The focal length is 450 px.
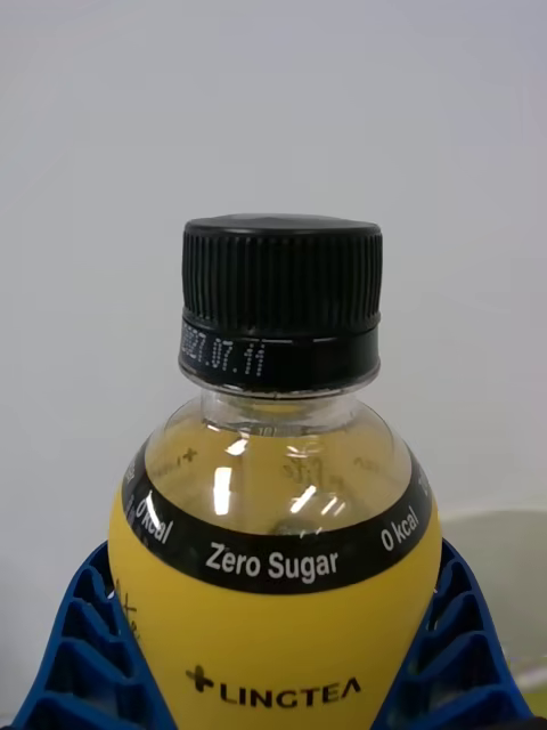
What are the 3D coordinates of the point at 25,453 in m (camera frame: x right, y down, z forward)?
(-0.287, 0.102, 0.518)

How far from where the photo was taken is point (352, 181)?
37.0 centimetres

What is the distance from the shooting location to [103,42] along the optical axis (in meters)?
0.394

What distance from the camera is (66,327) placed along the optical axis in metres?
0.472

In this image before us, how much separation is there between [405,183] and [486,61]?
9.5 cm

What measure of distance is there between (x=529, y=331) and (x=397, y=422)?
13.0 centimetres

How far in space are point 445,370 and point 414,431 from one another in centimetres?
6.2

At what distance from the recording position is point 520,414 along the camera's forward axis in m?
0.363

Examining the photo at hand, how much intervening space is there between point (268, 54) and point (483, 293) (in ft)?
0.865

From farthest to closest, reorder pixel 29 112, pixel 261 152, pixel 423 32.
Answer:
pixel 29 112 → pixel 261 152 → pixel 423 32

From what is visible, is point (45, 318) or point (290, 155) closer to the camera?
point (290, 155)

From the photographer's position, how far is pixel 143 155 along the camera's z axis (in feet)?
1.346

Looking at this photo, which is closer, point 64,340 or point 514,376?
point 514,376

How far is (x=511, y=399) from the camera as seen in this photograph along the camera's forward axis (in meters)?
0.363

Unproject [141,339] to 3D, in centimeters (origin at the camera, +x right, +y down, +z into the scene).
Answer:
(-12.9, -2.6, 44.2)

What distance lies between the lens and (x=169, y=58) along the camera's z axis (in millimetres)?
385

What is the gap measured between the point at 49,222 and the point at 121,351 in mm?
150

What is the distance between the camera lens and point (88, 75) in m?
0.402

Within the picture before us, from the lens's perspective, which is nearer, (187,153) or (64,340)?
(187,153)

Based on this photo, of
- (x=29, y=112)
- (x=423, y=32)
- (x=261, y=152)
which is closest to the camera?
(x=423, y=32)

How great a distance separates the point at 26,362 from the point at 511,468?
1.644ft

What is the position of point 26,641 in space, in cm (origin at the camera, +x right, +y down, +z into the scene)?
(-34.2, 38.5, 61.8)

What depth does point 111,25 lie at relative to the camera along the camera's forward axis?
0.389 metres
